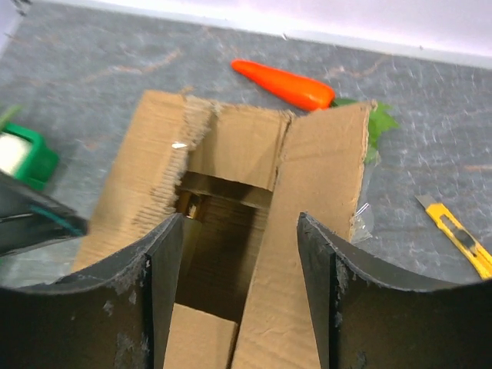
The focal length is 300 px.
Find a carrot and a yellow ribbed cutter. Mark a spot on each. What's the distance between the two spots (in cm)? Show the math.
Carrot: pixel (304, 92), depth ≈ 42.7 cm
Yellow ribbed cutter: pixel (470, 247), depth ≈ 36.9 cm
Offset across the image ≈ 28.6 cm
Depth offset = 42.7 − 36.9 = 5.8 cm
Total distance = √(offset across the image² + depth offset²) = √(28.6² + 5.8²) = 29.2 cm
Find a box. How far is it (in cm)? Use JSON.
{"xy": [267, 165], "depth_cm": 28.4}
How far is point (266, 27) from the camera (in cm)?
51.0
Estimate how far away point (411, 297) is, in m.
0.050
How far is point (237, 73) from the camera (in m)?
0.489
